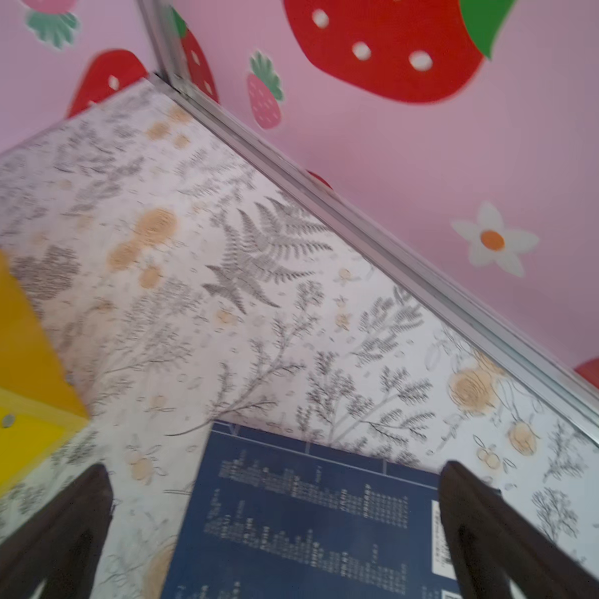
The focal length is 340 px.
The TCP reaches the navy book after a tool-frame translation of twenty-two millimetres to the right, one hundred fifteen millimetres down and fifty-nine millimetres forward.
